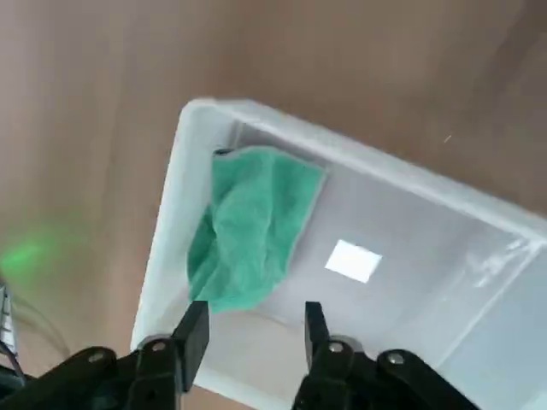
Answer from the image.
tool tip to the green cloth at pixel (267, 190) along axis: 14.2cm.
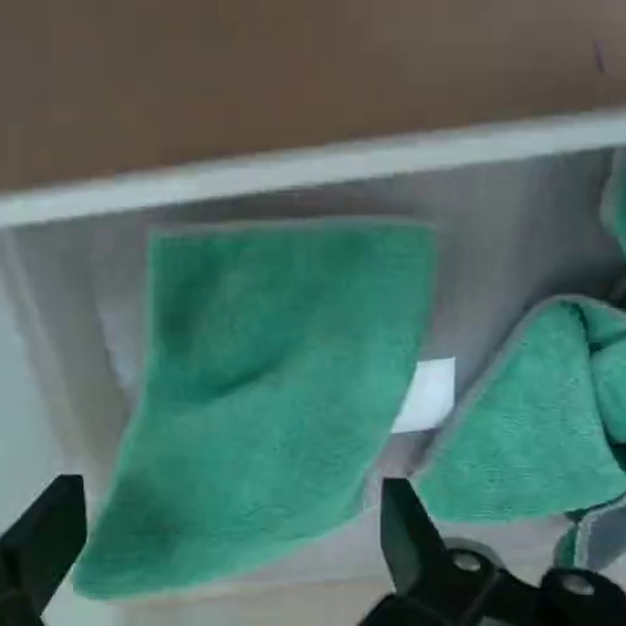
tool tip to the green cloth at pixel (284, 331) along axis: 3.8cm.
